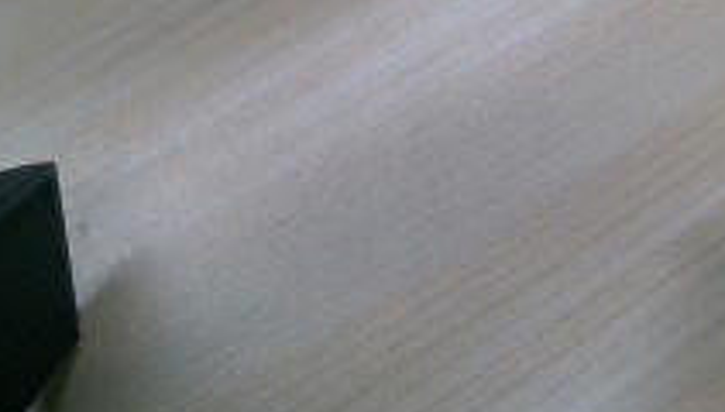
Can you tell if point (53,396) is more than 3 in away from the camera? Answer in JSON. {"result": true}
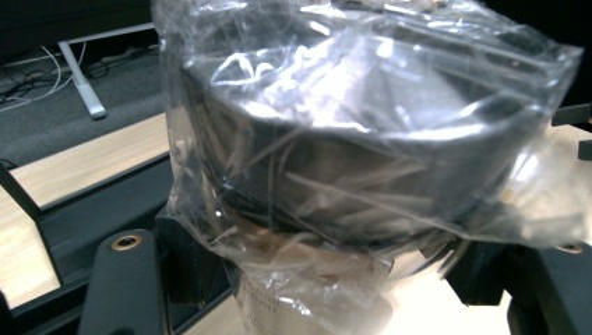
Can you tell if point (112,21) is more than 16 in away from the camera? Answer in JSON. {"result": false}
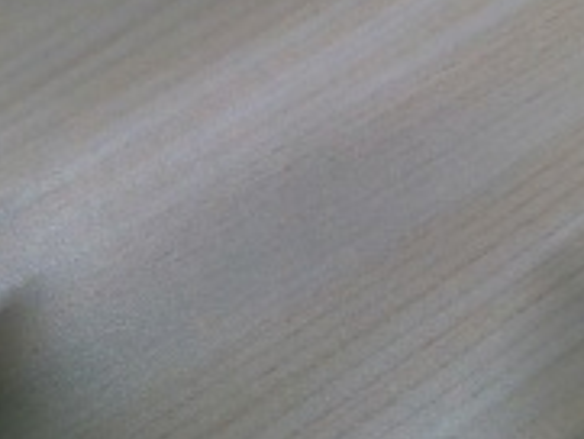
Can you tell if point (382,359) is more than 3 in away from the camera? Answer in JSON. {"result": true}
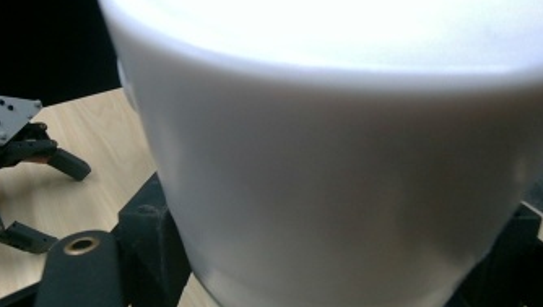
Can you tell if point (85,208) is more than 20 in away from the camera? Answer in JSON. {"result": false}
